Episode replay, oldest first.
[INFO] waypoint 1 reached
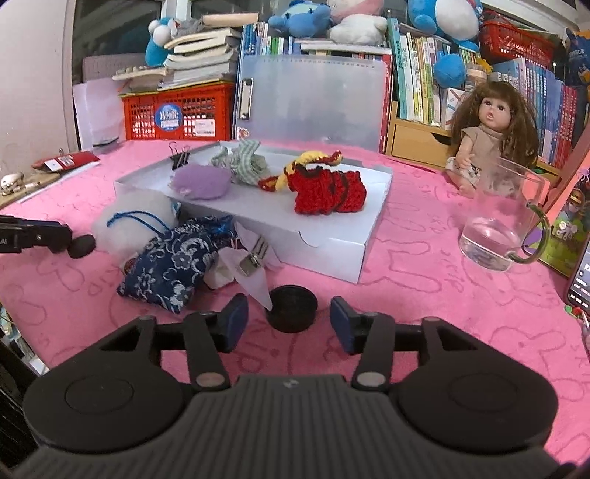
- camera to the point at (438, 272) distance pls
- Relative to the camera, the point at (438, 272) sits at a depth of 217 mm.
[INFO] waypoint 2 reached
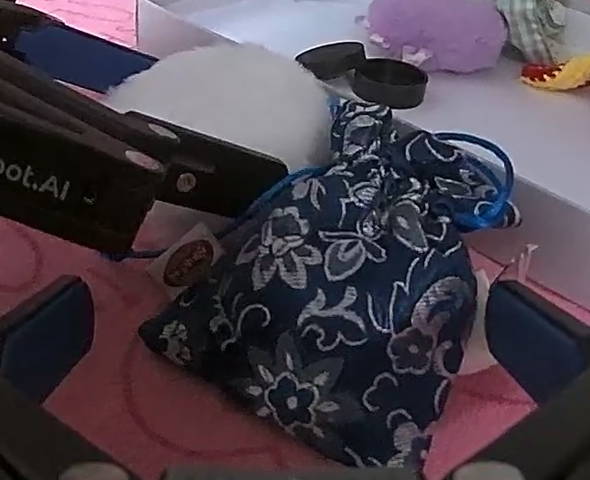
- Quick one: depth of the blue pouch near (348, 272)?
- The camera sees the blue pouch near (348, 272) at a depth of 152 mm.
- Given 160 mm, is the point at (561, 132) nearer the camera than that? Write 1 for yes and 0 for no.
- 0
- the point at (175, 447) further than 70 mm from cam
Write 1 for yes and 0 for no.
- 1
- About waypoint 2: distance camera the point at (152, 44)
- The estimated depth of the point at (152, 44) from the camera is 295 mm.
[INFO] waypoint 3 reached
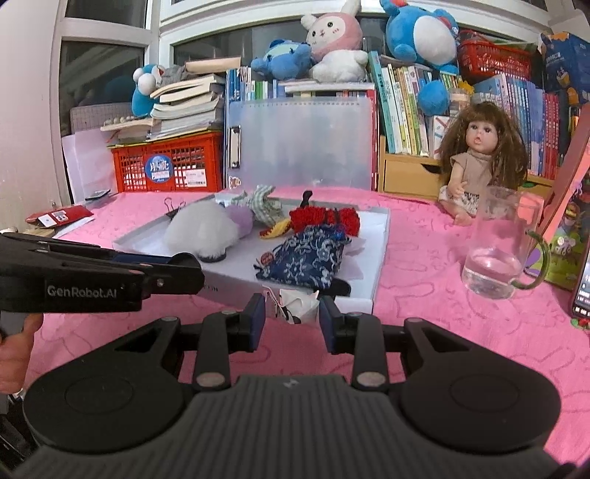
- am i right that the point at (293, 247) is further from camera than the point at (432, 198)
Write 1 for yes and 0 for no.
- 0
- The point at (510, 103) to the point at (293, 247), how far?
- The point at (510, 103) and the point at (293, 247) sit about 622 mm from each other.
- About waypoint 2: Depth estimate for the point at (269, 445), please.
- The point at (269, 445) lies at roughly 157 mm from the camera.
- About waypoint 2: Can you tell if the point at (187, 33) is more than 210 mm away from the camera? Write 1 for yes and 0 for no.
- 1
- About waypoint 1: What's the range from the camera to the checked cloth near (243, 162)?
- Measured from the camera, the checked cloth near (243, 162) is 321 mm away.
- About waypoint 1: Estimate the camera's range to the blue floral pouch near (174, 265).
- The blue floral pouch near (174, 265) appears at a camera distance of 152 mm.
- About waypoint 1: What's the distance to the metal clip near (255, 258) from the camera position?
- The camera is separated from the metal clip near (255, 258) by 183 mm.
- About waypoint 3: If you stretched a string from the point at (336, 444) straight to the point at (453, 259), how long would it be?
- The 3D distance between the point at (336, 444) and the point at (453, 259) comes to 327 mm.
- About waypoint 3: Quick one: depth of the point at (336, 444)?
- The distance from the camera to the point at (336, 444) is 37 mm.
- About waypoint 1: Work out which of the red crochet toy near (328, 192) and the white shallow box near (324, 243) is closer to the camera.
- From the camera's viewpoint, the closer of the red crochet toy near (328, 192) and the white shallow box near (324, 243) is the white shallow box.
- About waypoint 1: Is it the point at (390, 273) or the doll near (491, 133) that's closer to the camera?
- Between the point at (390, 273) and the doll near (491, 133), the one closer to the camera is the point at (390, 273).
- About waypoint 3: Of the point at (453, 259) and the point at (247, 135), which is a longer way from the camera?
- From the camera's viewpoint, the farther of the point at (453, 259) and the point at (247, 135) is the point at (247, 135).
